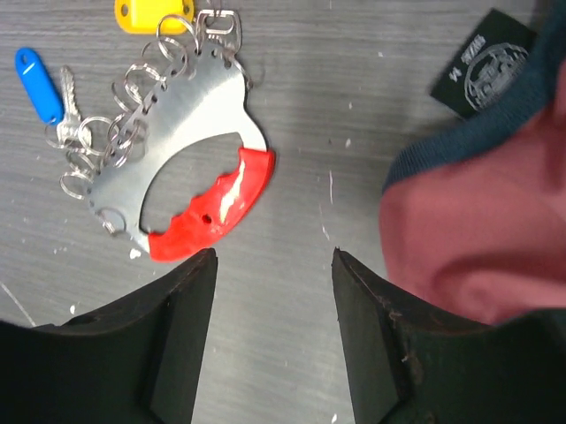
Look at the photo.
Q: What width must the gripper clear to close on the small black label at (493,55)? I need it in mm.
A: 24 millimetres
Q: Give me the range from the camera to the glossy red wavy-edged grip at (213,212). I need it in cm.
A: 20.5 centimetres
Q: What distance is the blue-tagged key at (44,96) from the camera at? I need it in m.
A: 0.216 metres
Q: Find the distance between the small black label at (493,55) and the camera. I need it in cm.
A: 13.5 centimetres
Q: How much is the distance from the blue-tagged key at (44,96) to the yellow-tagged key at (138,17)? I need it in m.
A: 0.089 metres
